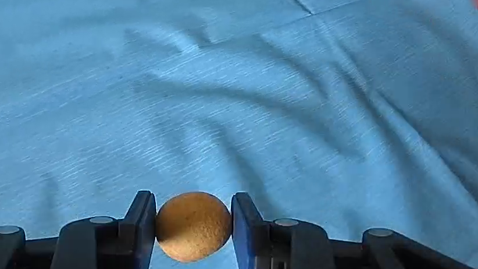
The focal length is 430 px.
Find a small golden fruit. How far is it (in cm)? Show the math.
Pixel: (193, 222)
Opposite edges: (178, 195), (207, 255)
Span in the image = √((207 − 178)² + (255 − 195)²) = 67 px
True span ≈ 2.2 cm
Depth = focal length × true span ÷ span in the image = 430 × 2.2 ÷ 67 = 14.1 cm
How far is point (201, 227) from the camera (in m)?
0.132
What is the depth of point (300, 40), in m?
0.317
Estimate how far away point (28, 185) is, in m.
0.241
